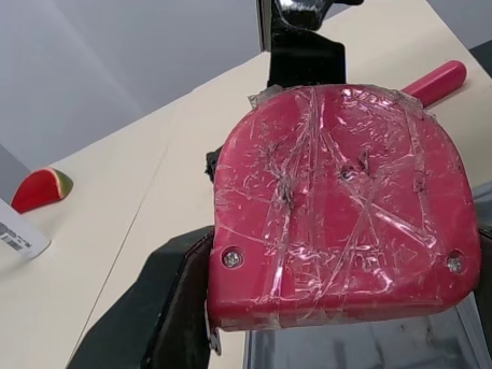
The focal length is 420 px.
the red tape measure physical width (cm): 5.5
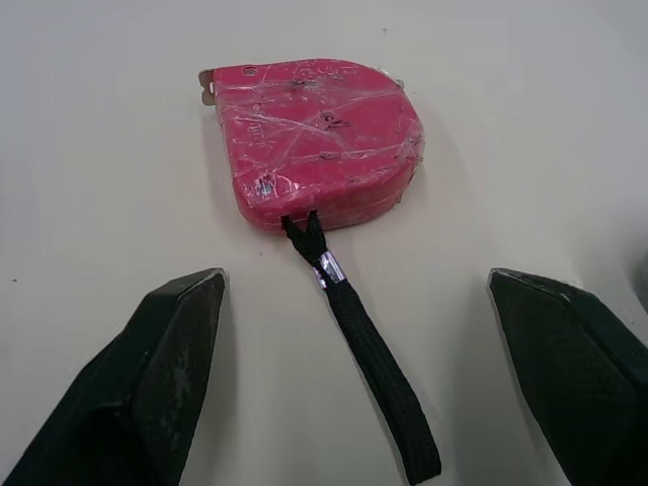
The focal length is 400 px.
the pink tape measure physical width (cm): 5.3
